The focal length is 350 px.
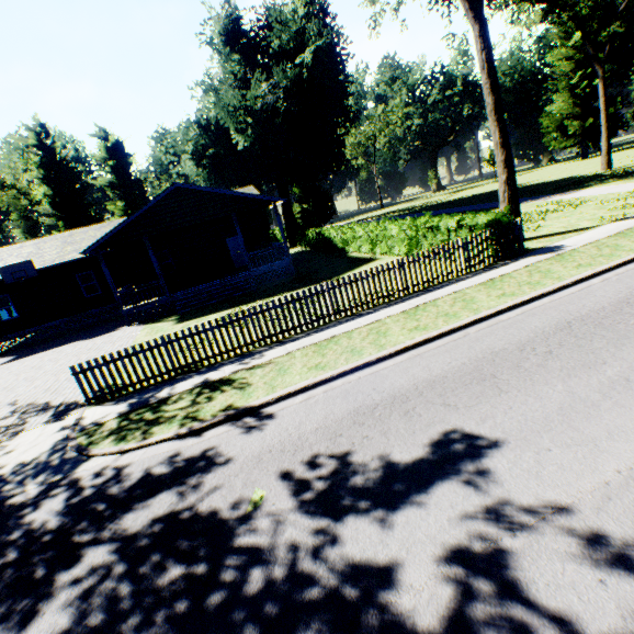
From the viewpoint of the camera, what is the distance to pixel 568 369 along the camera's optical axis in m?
5.79

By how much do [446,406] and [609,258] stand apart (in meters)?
8.01

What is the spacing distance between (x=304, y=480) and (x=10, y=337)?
26.2 metres

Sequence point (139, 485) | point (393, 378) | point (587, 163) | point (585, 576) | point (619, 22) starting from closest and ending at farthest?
1. point (585, 576)
2. point (139, 485)
3. point (393, 378)
4. point (619, 22)
5. point (587, 163)

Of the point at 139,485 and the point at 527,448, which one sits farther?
the point at 139,485

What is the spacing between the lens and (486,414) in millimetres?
5259

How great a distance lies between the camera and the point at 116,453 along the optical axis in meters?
6.77

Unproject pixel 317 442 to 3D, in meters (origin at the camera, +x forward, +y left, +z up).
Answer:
(5.63, 0.00, -2.01)

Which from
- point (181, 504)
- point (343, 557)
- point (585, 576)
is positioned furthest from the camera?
point (181, 504)

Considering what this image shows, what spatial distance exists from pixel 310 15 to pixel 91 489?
3720cm

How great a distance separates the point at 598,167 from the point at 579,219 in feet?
98.2

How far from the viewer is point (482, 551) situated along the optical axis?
3.41 meters

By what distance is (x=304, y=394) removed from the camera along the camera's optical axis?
23.8 ft

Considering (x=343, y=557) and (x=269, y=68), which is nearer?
(x=343, y=557)

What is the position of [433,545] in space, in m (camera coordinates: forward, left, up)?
(3.58, -1.17, -2.30)

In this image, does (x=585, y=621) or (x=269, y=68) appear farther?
(x=269, y=68)

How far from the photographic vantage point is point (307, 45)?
93.4 ft

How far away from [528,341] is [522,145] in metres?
92.6

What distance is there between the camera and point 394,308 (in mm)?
10577

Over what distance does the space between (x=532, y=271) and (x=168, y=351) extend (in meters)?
10.9

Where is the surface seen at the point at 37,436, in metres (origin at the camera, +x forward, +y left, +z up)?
(8.54, 6.90, -2.95)

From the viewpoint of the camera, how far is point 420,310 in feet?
32.2

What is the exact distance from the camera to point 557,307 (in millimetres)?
8079
